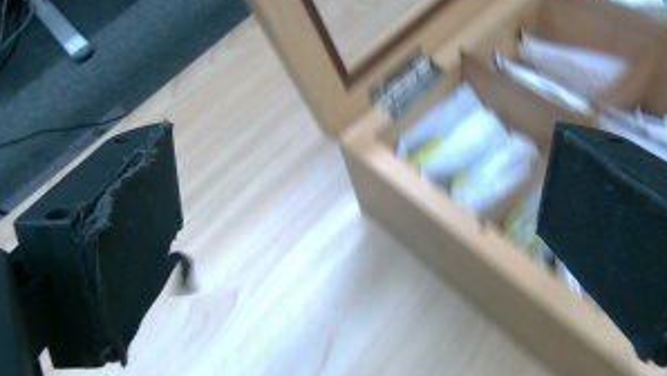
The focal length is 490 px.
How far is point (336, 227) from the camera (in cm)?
29.5
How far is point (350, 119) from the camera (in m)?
0.240
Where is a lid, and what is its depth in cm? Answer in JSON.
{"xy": [352, 23], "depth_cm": 38.9}
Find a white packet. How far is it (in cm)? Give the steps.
Location: (585, 68)
Edge pixels: (565, 87), (575, 48)
Size in the image = √((575 - 565)² + (87 - 48)²) = 40 px
Physical size ≈ 2.1 cm
Distance = focal length · physical size / size in the image = 490 · 2.1 / 40 = 25.7 cm
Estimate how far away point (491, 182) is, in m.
0.241
